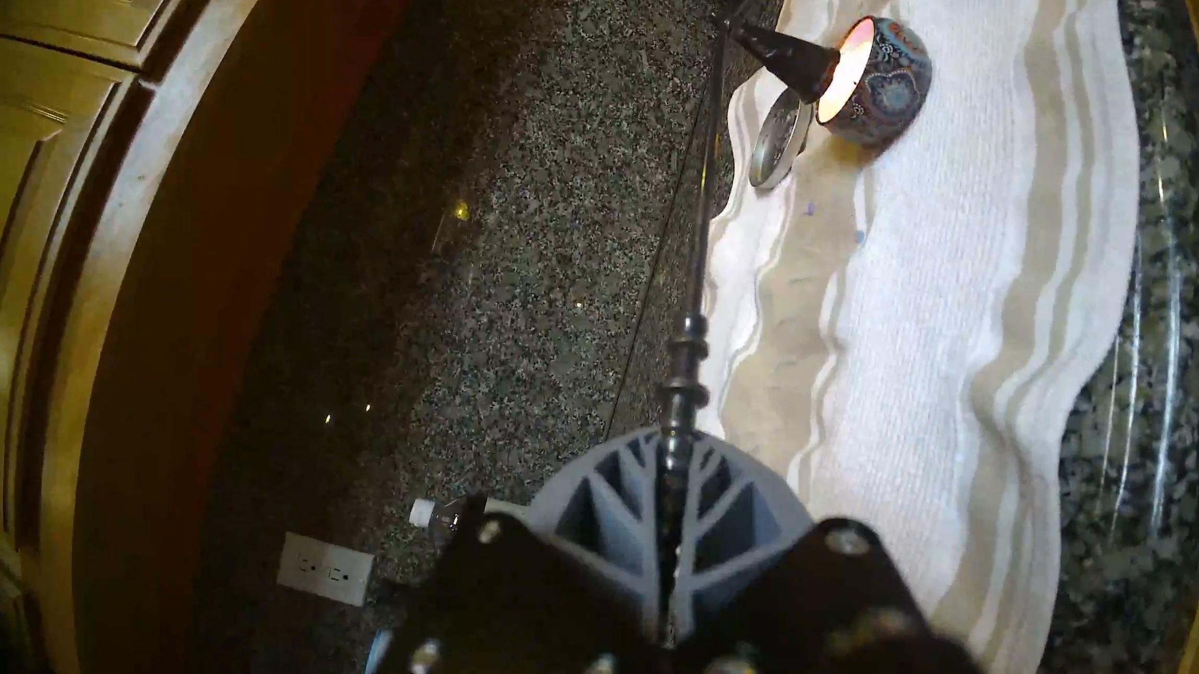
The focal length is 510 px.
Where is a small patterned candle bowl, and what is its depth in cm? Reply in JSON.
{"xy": [872, 100], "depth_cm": 22.8}
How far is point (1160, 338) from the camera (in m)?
0.114
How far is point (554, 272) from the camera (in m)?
0.684
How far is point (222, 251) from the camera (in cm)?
44.5
